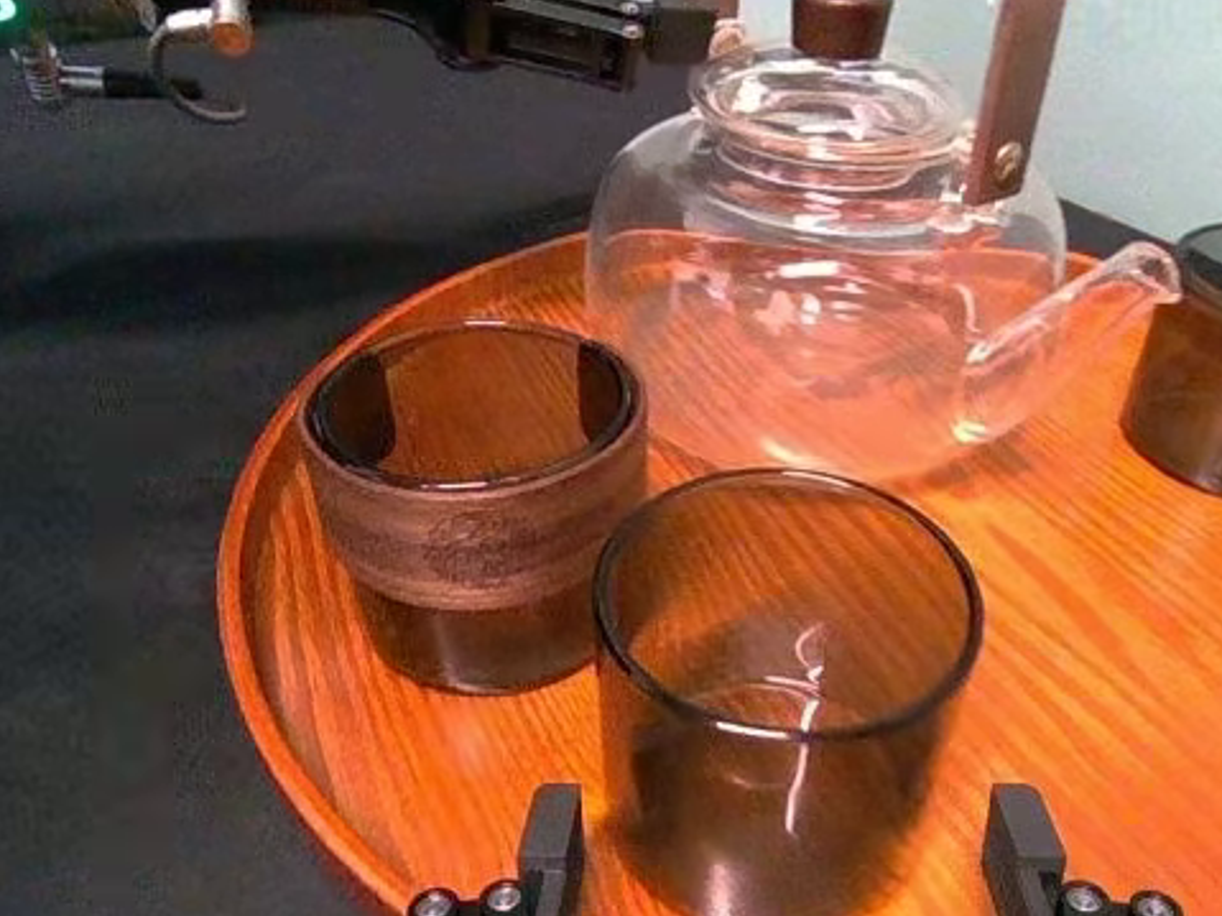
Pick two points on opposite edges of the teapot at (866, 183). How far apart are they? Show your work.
Actual span ≈ 12.3 cm
Edges: (791, 24), (988, 441)
Span in the image = sqrt((988 - 791)^2 + (441 - 24)^2) = 461 px
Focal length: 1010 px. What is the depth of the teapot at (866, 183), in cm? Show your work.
Depth = focal length * actual span / span in the image = 1010 * 12.3 / 461 = 26.9 cm
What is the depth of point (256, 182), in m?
0.47
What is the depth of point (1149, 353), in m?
0.30
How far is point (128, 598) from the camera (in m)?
0.25
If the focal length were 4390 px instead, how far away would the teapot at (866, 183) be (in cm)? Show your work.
Depth = focal length * actual span / span in the image = 4390 * 12.3 / 461 = 117.1 cm
